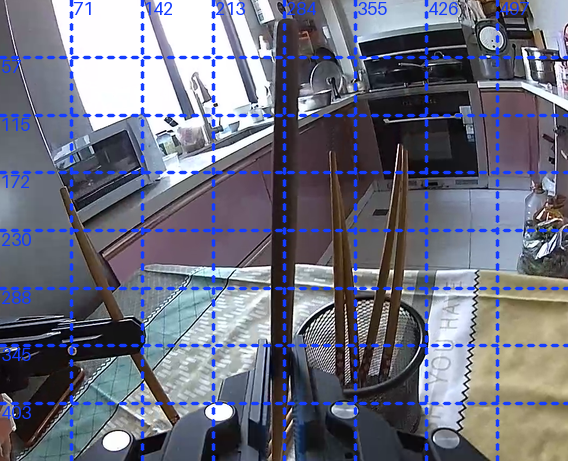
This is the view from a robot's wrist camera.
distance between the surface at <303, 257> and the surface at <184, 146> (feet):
2.7
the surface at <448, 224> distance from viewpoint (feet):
6.1
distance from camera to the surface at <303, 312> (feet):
1.3
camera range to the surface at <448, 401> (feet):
0.7
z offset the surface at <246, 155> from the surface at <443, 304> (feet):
2.9
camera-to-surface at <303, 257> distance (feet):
5.1
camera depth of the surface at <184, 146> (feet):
5.2
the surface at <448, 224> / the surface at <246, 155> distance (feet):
4.4
